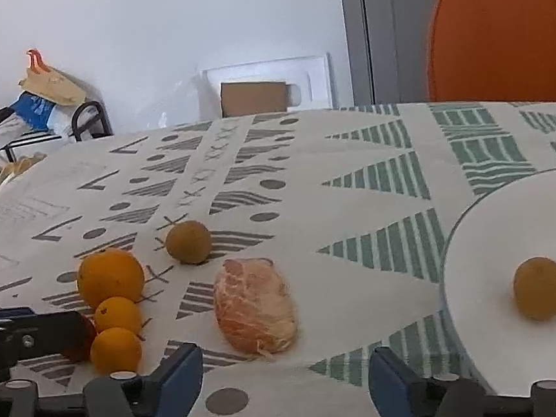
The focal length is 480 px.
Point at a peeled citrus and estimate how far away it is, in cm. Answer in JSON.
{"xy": [255, 314], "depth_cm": 22.2}
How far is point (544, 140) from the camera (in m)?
0.349
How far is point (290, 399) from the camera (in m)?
0.193
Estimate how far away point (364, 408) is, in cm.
18.2
